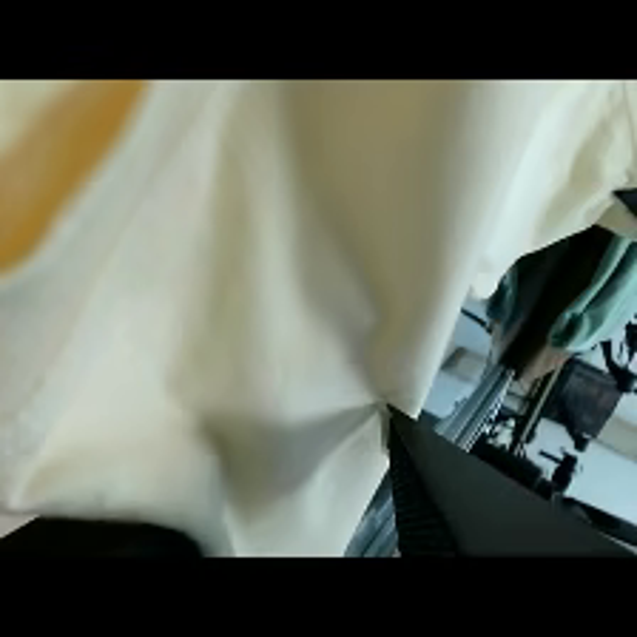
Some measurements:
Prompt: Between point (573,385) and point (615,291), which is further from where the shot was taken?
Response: point (573,385)

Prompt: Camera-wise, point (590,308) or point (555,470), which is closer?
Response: point (590,308)

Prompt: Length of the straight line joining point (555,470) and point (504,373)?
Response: around 2.819 m

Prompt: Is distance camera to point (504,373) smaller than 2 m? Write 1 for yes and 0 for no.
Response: 1

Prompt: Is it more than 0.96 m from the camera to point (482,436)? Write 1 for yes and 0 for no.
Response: 0

